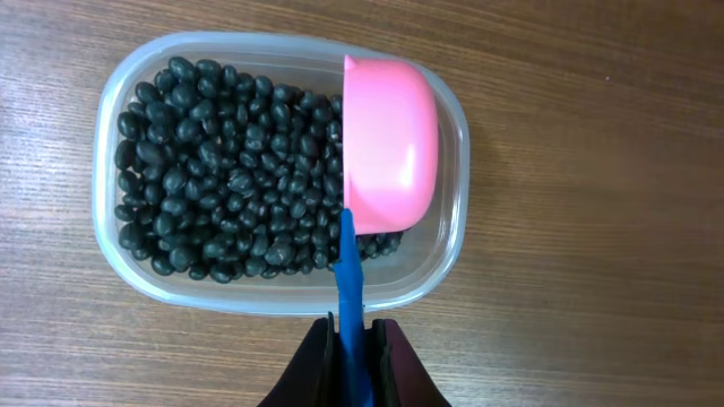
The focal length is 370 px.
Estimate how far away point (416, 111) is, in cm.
13.6
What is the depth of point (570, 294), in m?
0.269
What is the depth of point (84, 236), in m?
0.210
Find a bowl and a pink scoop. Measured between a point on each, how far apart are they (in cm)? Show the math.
Bowl: at (298, 60), depth ≈ 16.1 cm
Pink scoop: at (388, 109), depth ≈ 13.6 cm
Gap across the image ≈ 4.7 cm
Depth gap = 16.1 - 13.6 = 2.5 cm
Straight-line distance = sqrt(gap across the image^2 + depth gap^2) = sqrt(4.7^2 + 2.5^2) = 5.3 cm
